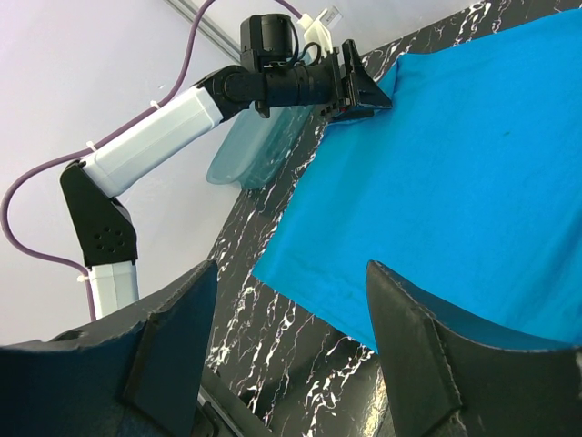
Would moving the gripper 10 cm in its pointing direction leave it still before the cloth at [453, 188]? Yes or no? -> yes
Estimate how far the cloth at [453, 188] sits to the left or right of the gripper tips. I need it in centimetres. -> right 19.1 cm
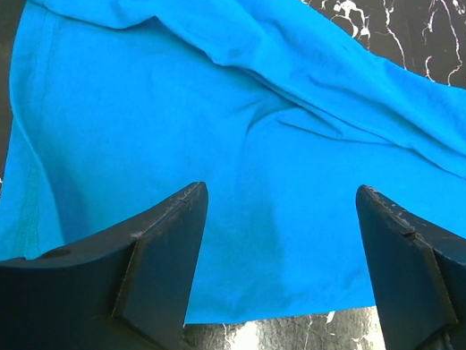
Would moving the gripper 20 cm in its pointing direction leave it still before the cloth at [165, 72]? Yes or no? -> no
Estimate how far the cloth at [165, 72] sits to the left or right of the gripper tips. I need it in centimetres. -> left 8.6 cm
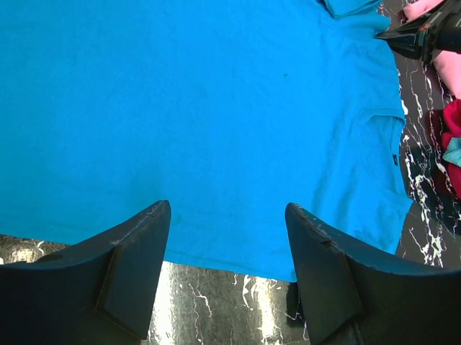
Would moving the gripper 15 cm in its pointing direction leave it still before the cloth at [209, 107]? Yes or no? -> yes
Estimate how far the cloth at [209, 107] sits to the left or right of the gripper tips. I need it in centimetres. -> left 2.7 cm
